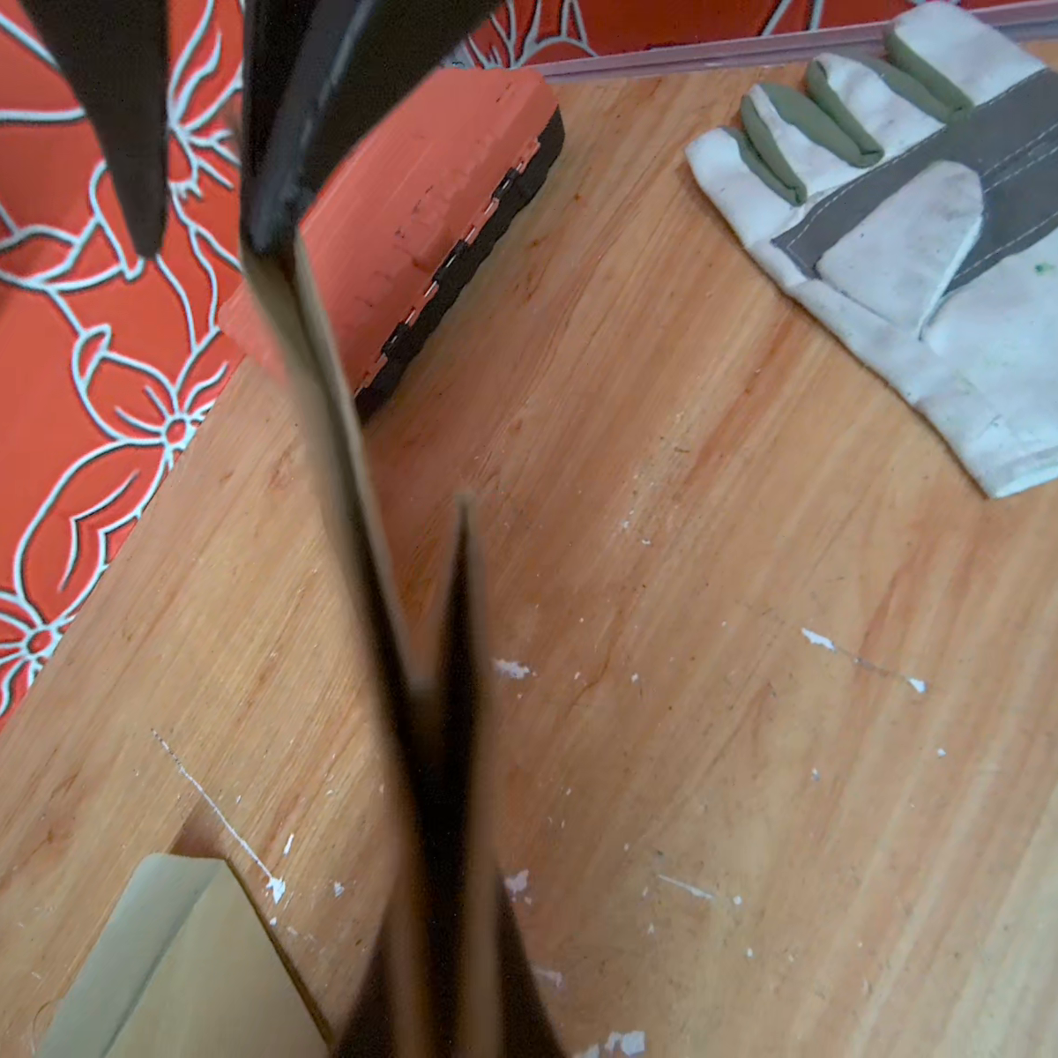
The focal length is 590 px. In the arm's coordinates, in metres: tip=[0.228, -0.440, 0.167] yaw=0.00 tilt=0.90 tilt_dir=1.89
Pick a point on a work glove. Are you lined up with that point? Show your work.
Work glove: at (1035, 248)
Going straight down, the gripper lands at: (596, 795)
Offset right in the image: about 0.182 m
Offset up in the image: about 0.181 m
Image right, in the arm's axes = (cos(yaw), sin(yaw)) = (cos(0.00), sin(0.00)) = (1.000, 0.000)
Image up, in the arm's axes = (-sin(yaw), cos(yaw)) = (0.000, 1.000)
Move = offset right * image right + offset up * image up = 0.182 * (1.000, 0.000) + 0.181 * (0.000, 1.000) = (0.182, 0.181) m
Target = tip + move = (0.228, -0.440) + (0.182, 0.181) = (0.410, -0.259) m
Length of the move = sqrt(0.182^2 + 0.181^2) = 0.257 m
Lined up (within 0.02 m)? 0.257 >= 0.02, so no
